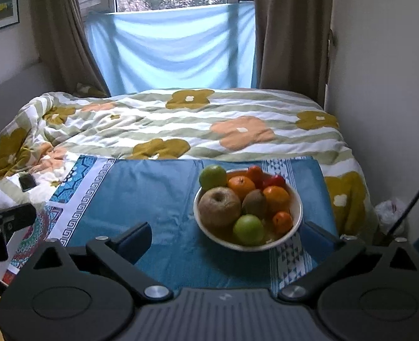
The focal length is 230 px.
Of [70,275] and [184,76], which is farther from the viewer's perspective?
[184,76]

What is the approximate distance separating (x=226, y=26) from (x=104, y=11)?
97.9 centimetres

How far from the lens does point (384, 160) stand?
839mm

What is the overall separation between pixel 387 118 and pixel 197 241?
96.4 centimetres

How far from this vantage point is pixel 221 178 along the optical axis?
0.437 metres

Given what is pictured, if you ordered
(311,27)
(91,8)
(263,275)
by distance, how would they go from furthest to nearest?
1. (91,8)
2. (311,27)
3. (263,275)

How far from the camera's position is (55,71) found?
1.535 m

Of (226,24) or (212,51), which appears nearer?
(226,24)

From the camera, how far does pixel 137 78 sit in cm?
173.5

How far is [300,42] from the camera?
132.5 centimetres

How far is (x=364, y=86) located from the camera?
37.57 inches

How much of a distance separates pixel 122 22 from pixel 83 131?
0.942 m

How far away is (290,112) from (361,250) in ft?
4.056

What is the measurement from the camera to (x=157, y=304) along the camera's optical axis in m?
0.052

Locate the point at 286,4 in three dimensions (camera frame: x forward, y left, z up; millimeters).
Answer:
(1147, -472, 1051)

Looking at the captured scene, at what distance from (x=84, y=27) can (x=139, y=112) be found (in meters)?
1.039

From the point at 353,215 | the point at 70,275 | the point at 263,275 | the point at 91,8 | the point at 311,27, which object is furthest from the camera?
the point at 91,8

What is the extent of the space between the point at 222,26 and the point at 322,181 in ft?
4.789

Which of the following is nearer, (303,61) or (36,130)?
(36,130)

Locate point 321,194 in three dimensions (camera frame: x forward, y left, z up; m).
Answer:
(0.466, -0.243, -0.052)

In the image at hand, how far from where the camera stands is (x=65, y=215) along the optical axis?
0.462m

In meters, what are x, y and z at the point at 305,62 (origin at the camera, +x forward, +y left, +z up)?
(1.412, -0.657, 0.752)

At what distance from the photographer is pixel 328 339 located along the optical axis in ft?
0.119
